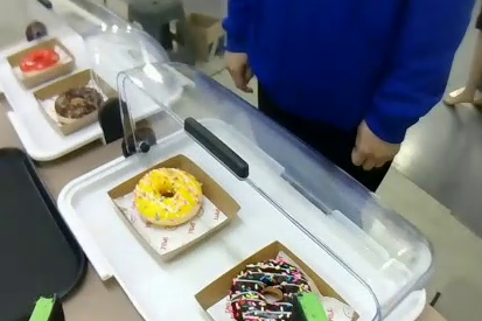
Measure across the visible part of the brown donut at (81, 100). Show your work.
Real span ≈ 9.3 cm
Edge pixels: (56, 113), (98, 92)
Apparent span = √((98 − 56)² + (113 − 92)²) = 47 px
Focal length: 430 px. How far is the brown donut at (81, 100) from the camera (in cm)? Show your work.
Distance from the camera = focal length × real span ÷ apparent span = 430 × 9.3 ÷ 47 = 85.1 cm
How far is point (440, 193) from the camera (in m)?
1.611
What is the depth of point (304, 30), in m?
0.583
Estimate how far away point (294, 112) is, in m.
0.725
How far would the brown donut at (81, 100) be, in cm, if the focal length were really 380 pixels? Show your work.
Distance from the camera = focal length × real span ÷ apparent span = 380 × 9.3 ÷ 47 = 75.2 cm
